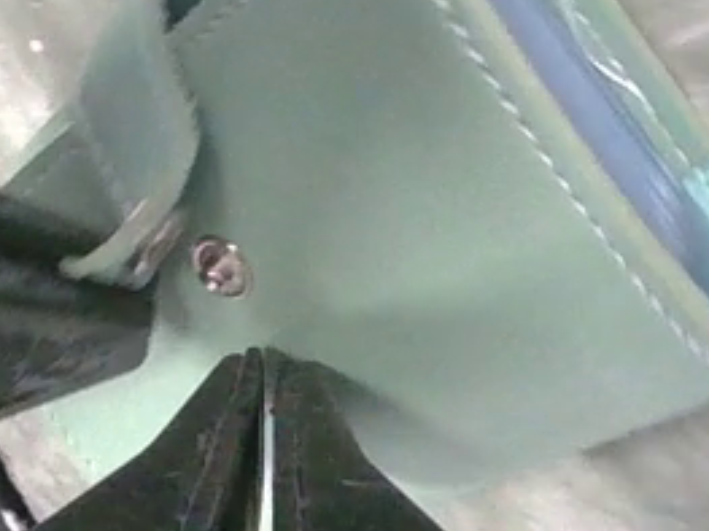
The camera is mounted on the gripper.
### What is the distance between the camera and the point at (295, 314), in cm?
14.8 cm

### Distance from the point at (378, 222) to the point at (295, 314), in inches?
0.8 in

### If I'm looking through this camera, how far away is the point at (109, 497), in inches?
3.8 in

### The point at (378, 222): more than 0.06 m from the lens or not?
Yes

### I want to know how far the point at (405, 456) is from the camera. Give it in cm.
14.9 cm

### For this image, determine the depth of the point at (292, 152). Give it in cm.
13.8 cm

